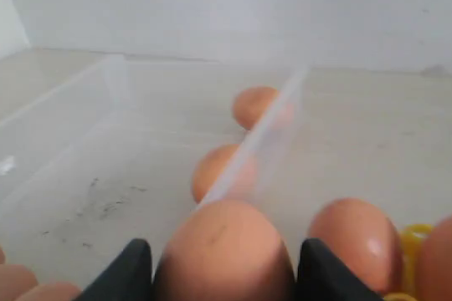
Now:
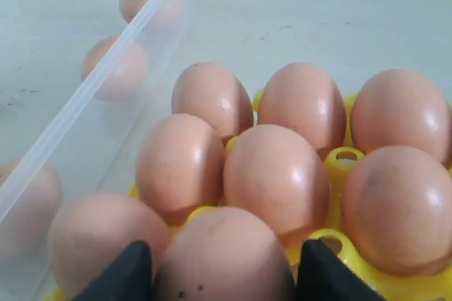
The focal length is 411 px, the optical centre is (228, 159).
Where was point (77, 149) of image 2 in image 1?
hidden
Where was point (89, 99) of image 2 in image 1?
hidden
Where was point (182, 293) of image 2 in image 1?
moved
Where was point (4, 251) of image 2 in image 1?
out of view
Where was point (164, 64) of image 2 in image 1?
[273, 170]
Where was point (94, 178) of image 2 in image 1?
out of view
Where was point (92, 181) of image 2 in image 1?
out of view
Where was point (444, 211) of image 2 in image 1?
out of view
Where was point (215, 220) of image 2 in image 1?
moved
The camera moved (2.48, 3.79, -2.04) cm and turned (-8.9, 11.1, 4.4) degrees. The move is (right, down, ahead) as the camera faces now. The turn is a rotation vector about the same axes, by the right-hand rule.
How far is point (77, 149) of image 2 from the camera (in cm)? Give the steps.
In image 1: hidden, so can't triangulate
Depth by eye ≈ 22.7 cm
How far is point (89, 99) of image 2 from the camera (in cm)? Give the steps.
In image 1: hidden, so can't triangulate
Depth by eye ≈ 23.0 cm
